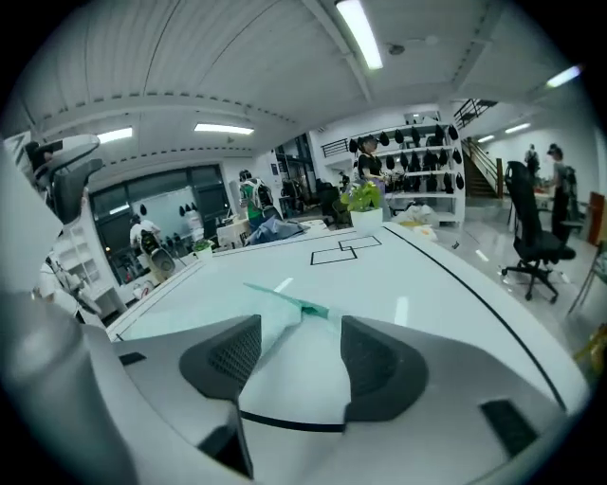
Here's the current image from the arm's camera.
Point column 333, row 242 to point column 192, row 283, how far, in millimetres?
408 millimetres
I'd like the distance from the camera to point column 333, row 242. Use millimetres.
376 millimetres
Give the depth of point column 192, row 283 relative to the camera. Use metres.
0.335 metres
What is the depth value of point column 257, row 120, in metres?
2.338 metres
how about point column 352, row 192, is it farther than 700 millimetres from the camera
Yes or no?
no
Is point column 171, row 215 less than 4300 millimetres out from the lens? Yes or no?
yes
